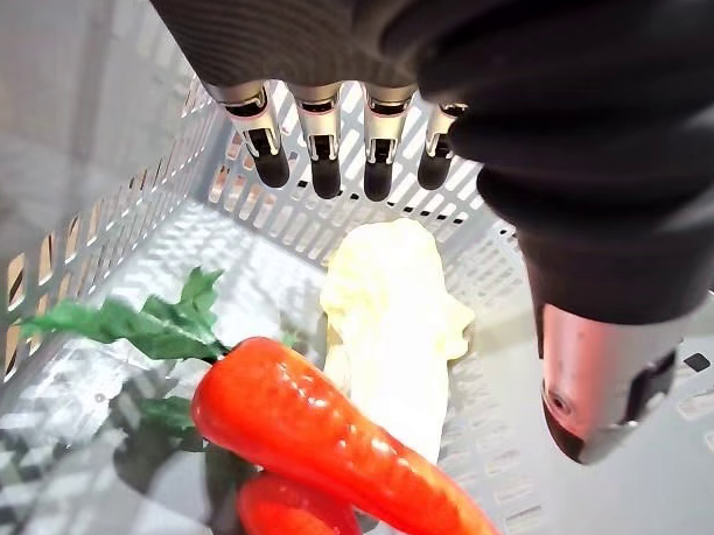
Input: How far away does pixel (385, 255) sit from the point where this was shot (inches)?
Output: ~10 inches
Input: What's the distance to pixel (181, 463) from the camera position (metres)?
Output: ~0.19 metres
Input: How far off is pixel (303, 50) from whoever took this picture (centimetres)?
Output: ~8 centimetres
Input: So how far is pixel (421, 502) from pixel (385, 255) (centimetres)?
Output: ~16 centimetres
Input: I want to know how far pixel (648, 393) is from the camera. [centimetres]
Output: ~8 centimetres
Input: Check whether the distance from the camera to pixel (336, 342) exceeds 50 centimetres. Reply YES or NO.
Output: NO
